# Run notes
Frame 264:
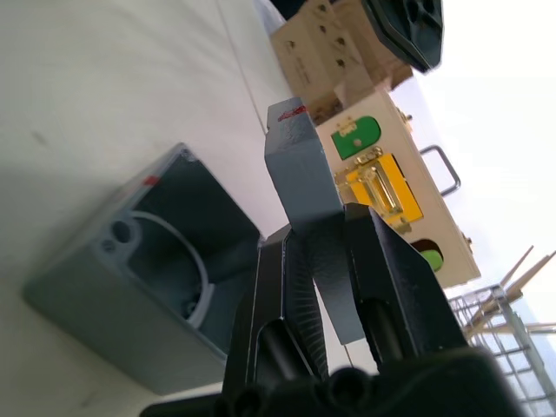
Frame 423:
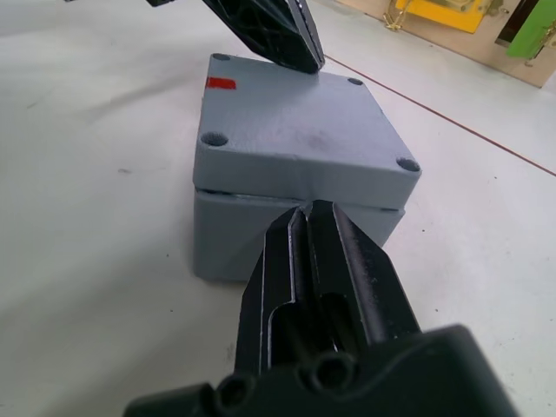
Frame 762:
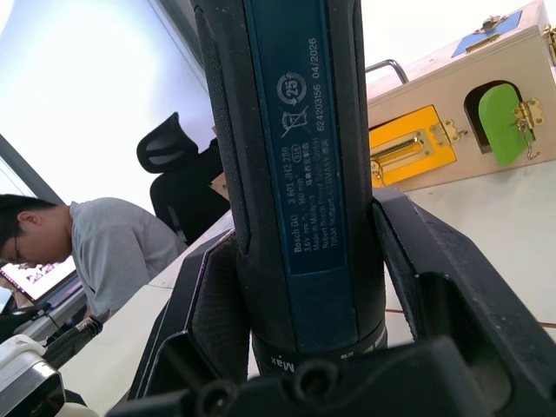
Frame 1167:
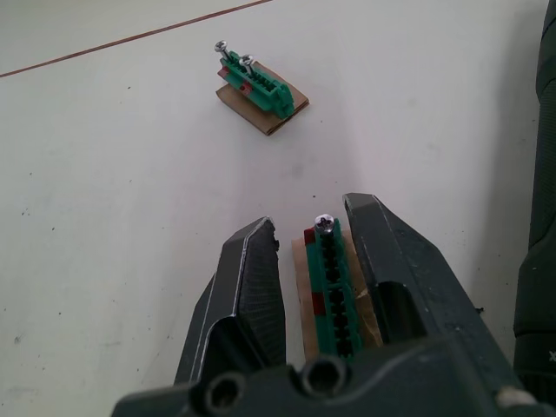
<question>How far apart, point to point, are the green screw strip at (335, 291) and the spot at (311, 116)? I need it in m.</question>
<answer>0.078 m</answer>
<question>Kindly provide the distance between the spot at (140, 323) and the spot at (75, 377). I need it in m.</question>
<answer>0.028 m</answer>
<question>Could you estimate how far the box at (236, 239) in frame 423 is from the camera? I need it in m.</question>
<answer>0.105 m</answer>
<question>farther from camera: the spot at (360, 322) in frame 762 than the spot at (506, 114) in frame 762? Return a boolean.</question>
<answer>false</answer>
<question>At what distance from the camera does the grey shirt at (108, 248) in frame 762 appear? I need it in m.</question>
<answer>0.922 m</answer>
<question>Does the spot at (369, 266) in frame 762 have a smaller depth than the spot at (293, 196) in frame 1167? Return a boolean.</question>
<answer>true</answer>
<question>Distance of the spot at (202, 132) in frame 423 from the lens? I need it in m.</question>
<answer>0.090 m</answer>
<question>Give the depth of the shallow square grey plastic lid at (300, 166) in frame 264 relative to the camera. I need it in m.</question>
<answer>0.083 m</answer>
